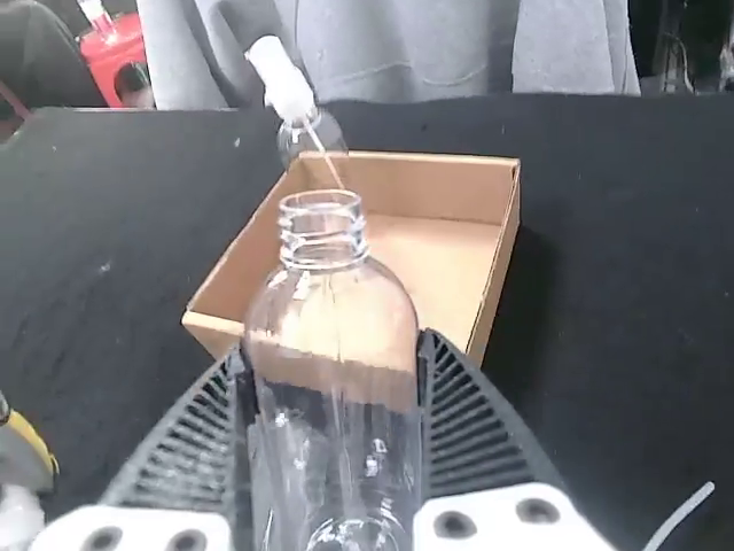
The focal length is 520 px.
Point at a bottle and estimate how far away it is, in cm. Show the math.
Pixel: (329, 338)
Edge pixels: (253, 373), (415, 369)
Apparent size = √((415 - 253)² + (373 - 369)²) = 162 px
Actual size ≈ 3.6 cm
Depth = focal length × actual size / apparent size = 520 × 3.6 / 162 = 11.6 cm
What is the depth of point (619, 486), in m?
0.227
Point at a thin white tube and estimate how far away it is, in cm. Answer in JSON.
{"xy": [689, 505], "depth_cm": 21.5}
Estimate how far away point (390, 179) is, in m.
0.344
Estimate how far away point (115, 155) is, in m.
0.528
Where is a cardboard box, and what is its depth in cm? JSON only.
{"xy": [442, 211], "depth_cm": 34.7}
